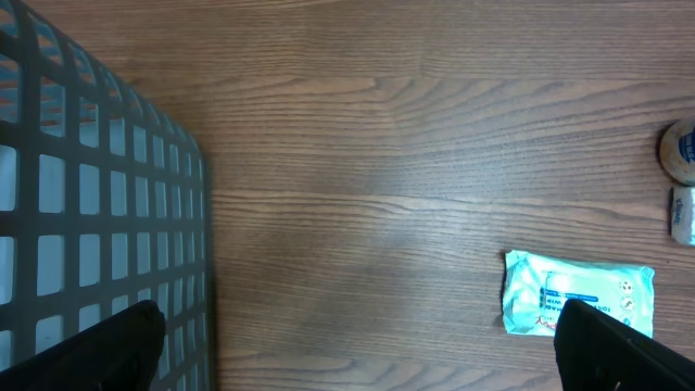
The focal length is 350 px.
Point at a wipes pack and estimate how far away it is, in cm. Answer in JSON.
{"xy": [546, 280], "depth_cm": 31.1}
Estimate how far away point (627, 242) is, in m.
0.330
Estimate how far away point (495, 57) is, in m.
0.355
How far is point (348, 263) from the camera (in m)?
0.352
